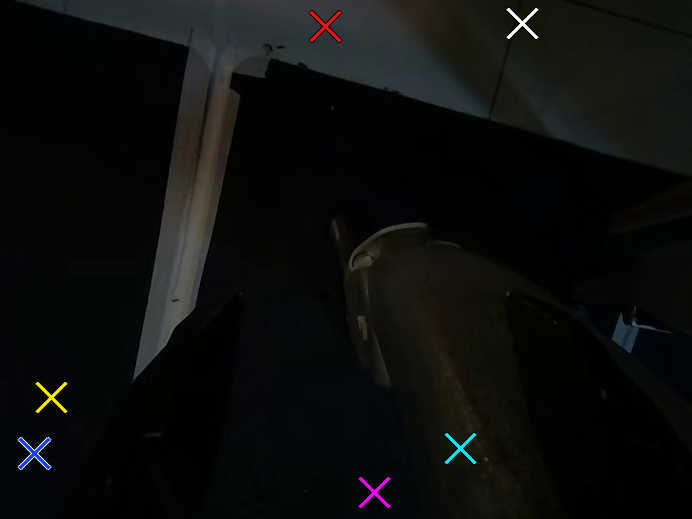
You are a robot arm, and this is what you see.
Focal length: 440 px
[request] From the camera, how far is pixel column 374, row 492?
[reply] 59.5 cm
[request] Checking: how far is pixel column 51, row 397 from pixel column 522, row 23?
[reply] 74.2 cm
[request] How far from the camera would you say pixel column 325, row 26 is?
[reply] 51.7 cm
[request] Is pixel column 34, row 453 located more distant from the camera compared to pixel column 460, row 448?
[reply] Yep
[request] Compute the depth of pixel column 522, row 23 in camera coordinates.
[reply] 55.4 cm
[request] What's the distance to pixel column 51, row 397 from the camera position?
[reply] 53.3 cm
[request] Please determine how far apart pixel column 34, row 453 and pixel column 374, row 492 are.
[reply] 43.0 cm
